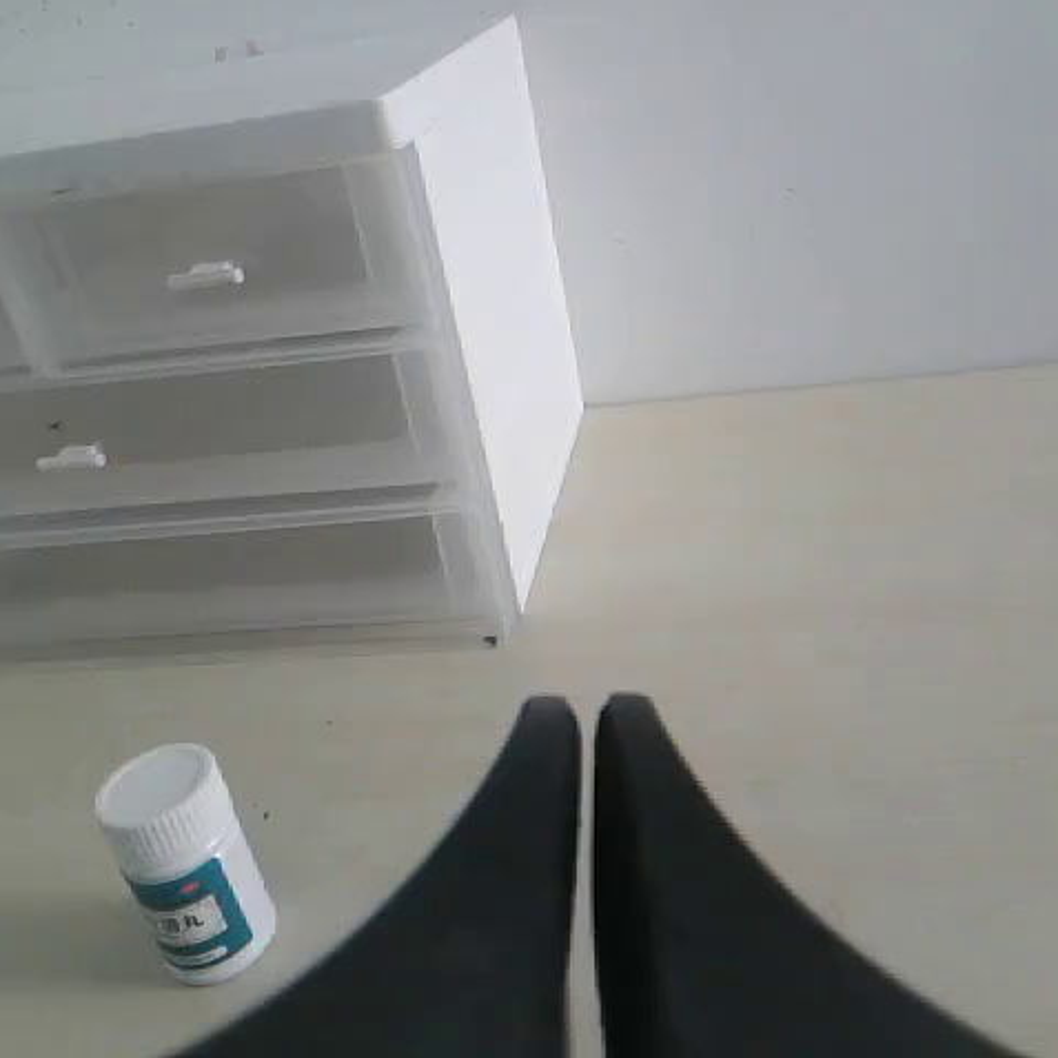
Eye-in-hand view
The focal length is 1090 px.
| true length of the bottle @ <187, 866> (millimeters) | 77 |
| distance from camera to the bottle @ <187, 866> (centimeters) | 33.2 |
